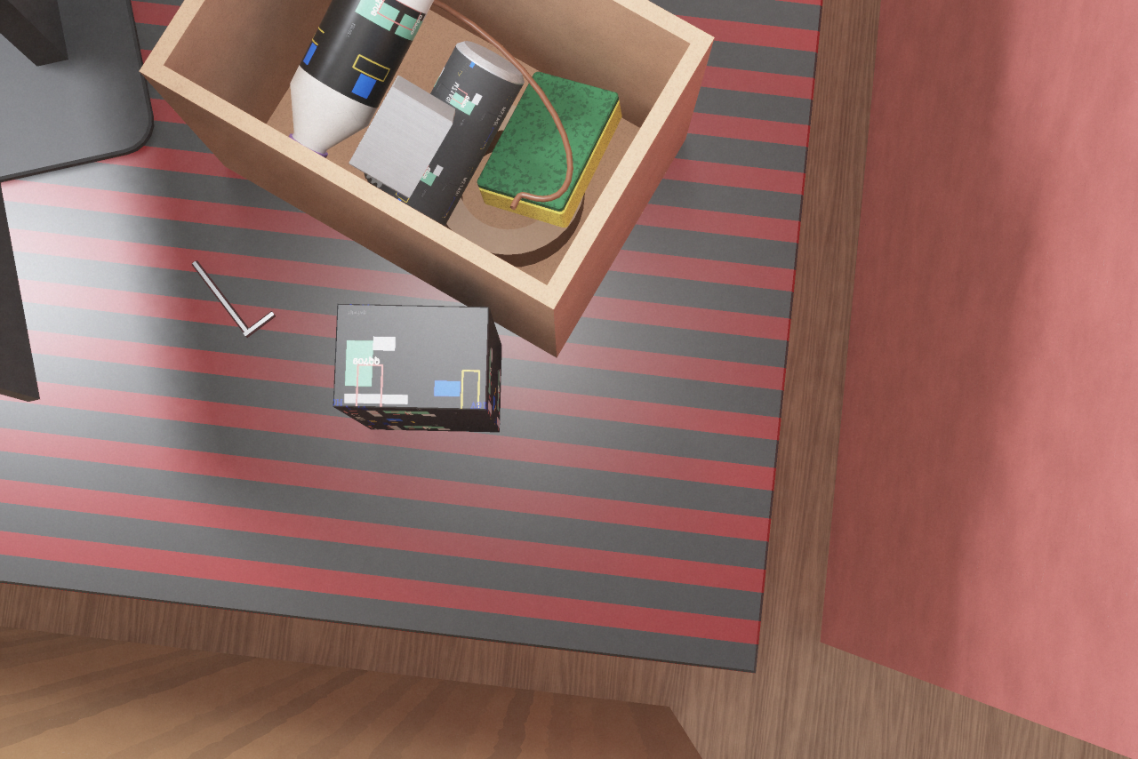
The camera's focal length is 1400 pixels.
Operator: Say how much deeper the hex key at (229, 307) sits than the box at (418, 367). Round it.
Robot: 18 cm
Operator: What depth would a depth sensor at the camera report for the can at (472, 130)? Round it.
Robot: 96 cm
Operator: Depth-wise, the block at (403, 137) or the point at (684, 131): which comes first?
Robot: The block at (403, 137)
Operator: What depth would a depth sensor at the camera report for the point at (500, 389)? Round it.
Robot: 107 cm
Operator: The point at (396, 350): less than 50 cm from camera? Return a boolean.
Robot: False
